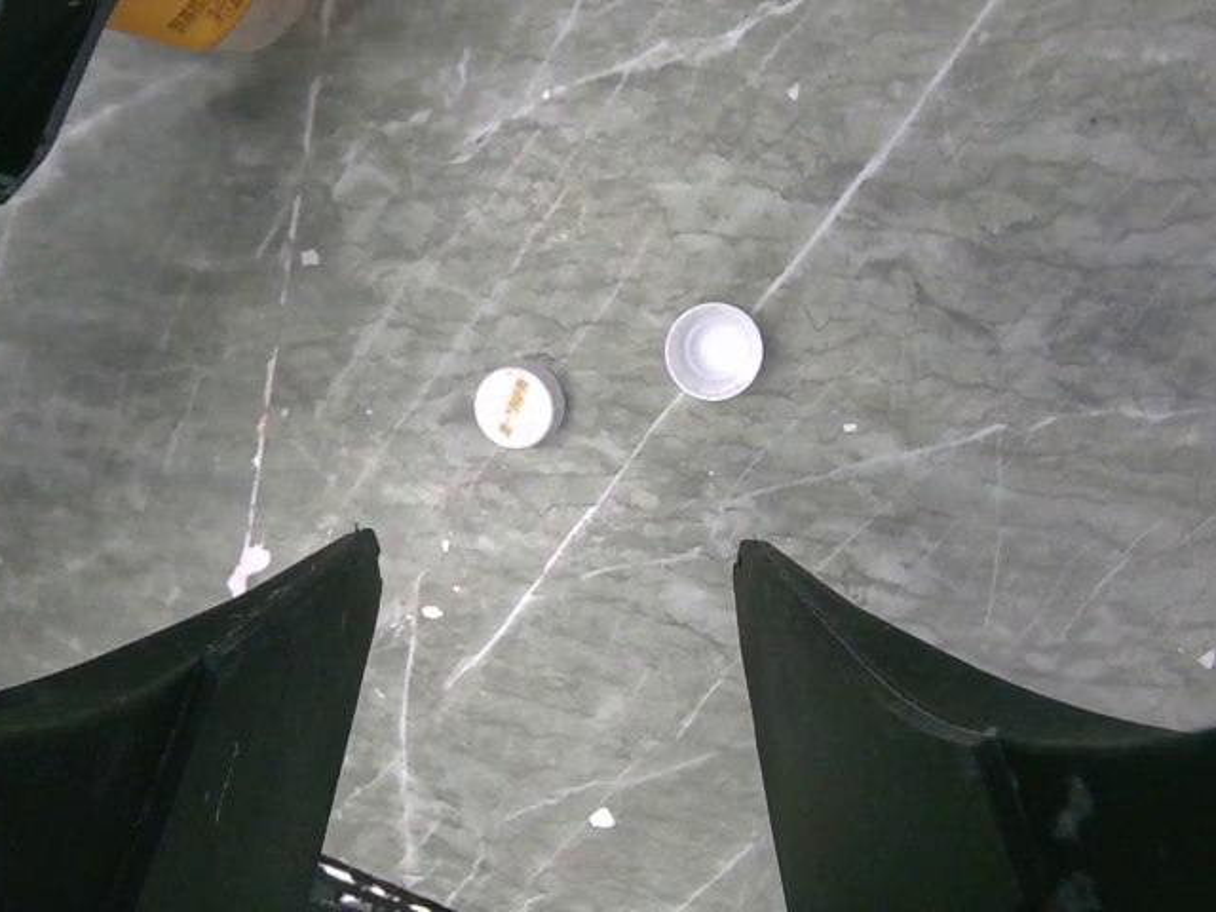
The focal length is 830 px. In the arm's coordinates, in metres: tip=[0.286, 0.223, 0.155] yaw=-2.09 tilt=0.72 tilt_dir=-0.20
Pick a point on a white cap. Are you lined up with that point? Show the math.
White cap: pixel (517, 398)
Spot straight below the gripper: (683, 427)
Offset right in the picture ≈ -0.056 m
Offset up in the picture ≈ 0.011 m
Picture right, in the arm's axes = (cos(yaw), sin(yaw)) = (cos(-2.09), sin(-2.09)) = (-0.496, -0.868)
Picture up, in the arm's axes = (-sin(yaw), cos(yaw)) = (0.868, -0.496)
Move = offset right * picture right + offset up * picture up = -0.056 * (-0.496, -0.868) + 0.011 * (0.868, -0.496) = (0.037, 0.043) m
New position = tip + move = (0.286, 0.223) + (0.037, 0.043) = (0.323, 0.266) m
Distance to move = sqrt(0.037^2 + 0.043^2) = 0.057 m
Lined up (within 0.02 m)? 0.057 >= 0.02, so no
